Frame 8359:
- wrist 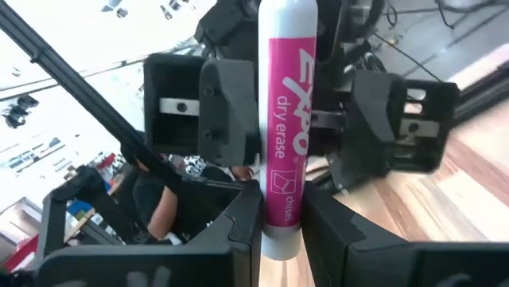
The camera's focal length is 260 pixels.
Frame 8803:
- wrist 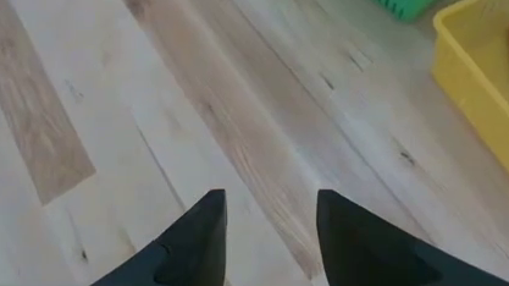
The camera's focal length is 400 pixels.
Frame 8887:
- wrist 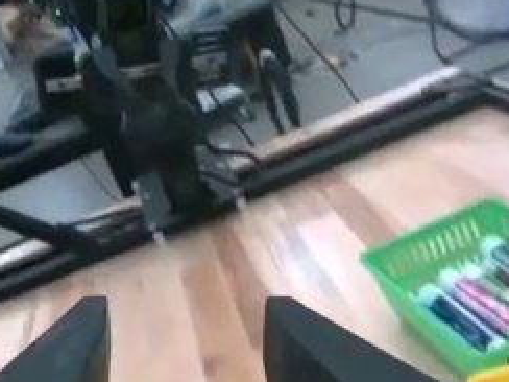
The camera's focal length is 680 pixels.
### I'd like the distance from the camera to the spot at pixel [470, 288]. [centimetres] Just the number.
51.9

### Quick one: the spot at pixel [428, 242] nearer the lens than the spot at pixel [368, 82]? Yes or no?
Yes.

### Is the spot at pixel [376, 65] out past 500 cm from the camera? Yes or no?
No.

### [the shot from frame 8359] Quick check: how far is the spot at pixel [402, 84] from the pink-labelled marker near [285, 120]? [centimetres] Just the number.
10.6

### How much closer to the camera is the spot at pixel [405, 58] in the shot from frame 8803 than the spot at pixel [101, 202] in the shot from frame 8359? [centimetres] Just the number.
51.1

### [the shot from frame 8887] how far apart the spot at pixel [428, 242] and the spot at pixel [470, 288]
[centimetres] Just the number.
4.6

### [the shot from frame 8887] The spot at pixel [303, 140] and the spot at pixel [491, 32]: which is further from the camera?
spot at pixel [491, 32]

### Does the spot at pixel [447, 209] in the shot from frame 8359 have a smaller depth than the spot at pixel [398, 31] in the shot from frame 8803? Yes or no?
No.

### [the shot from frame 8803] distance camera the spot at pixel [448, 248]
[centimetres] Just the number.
25.4

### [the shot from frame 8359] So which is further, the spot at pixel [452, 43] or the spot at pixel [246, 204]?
spot at pixel [452, 43]

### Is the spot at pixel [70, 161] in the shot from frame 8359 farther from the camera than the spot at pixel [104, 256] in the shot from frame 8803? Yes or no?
Yes.

